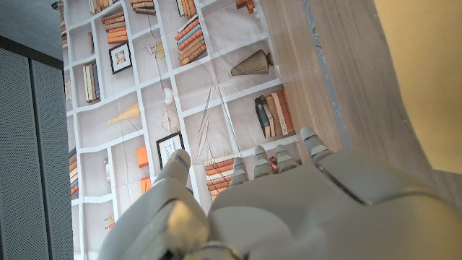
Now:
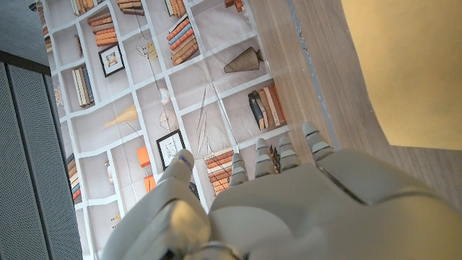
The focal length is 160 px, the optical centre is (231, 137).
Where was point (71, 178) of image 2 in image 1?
[71, 173]
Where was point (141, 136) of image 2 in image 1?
[142, 135]
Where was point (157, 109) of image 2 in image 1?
[160, 109]
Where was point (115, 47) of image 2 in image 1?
[125, 45]
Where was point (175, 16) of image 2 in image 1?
[185, 16]
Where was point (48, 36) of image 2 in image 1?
[65, 33]
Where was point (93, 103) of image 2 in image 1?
[99, 99]
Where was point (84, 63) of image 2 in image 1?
[94, 60]
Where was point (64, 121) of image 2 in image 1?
[70, 115]
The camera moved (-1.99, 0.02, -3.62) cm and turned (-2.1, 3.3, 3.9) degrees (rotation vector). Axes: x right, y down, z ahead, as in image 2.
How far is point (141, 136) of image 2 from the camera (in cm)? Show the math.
Same point in image 1: (142, 135)
Lens distortion: small
Corrected for the turn = (142, 135) rotated by (2.1, -3.3, -3.9) degrees = (129, 136)
Shift in x = 129 − 141 = -12 px
Pixels from centre = 129 − 231 = -102 px
Depth = (focal length × move right − pixels from centre × move ahead) ÷ shift = (160 × (-1.99) − (-102) × (-3.62)) ÷ (-12) = (-318.4 − 369.24) ÷ (-12) = -687.64 ÷ (-12) = 57.3 cm
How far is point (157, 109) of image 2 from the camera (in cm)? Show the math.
Same point in image 1: (160, 109)
Lens distortion: small
Corrected for the turn = (160, 109) rotated by (2.1, -3.3, -3.9) degrees = (146, 107)
Shift in x = 146 − 157 = -11 px
Pixels from centre = 146 − 231 = -85 px
Depth = (focal length × move right − pixels from centre × move ahead) ÷ shift = (160 × (-1.99) − (-85) × (-3.62)) ÷ (-11) = (-318.4 − 307.7) ÷ (-11) = -626.1 ÷ (-11) = 56.9 cm
